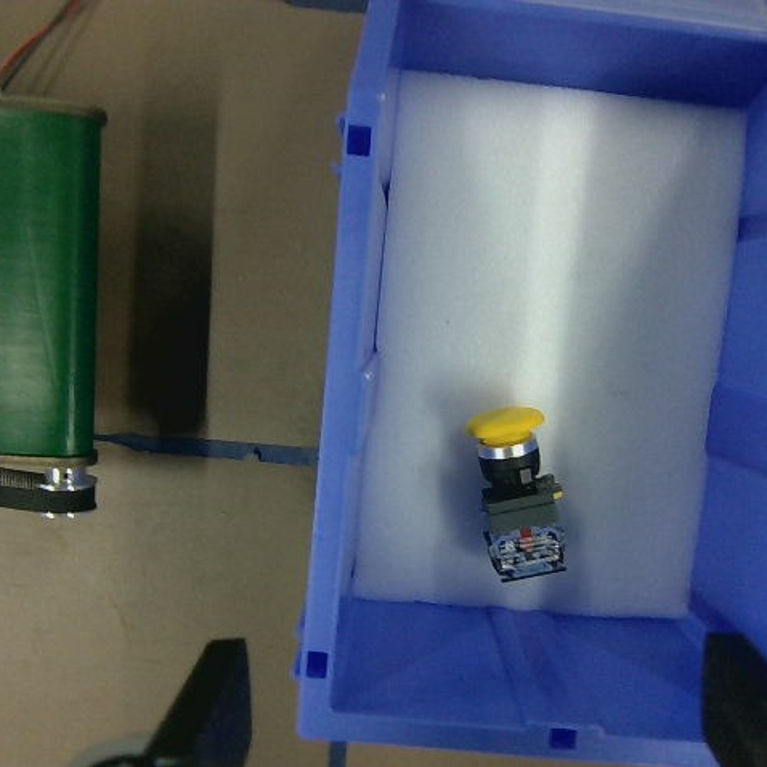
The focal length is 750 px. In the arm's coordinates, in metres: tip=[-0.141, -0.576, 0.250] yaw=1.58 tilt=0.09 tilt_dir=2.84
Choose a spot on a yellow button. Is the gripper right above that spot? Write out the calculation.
Yellow button: pixel (507, 426)
Going straight down, the gripper lands at: (431, 486)
Offset right in the picture ≈ 0.034 m
Offset up in the picture ≈ 0.034 m
Picture right, in the arm's axes = (cos(yaw), sin(yaw)) = (cos(1.58), sin(1.58)) = (-0.009, 1.000)
Picture up, in the arm's axes = (-sin(yaw), cos(yaw)) = (-1.000, -0.009)
Move = offset right * picture right + offset up * picture up = 0.034 * (-0.009, 1.000) + 0.034 * (-1.000, -0.009) = (-0.034, 0.034) m
Goal = tip + move = (-0.141, -0.576) + (-0.034, 0.034) = (-0.175, -0.542) m
Length of the move = sqrt((-0.034)^2 + 0.034^2) = 0.048 m
Lined up (within 0.02 m)? 0.048 >= 0.02, so no
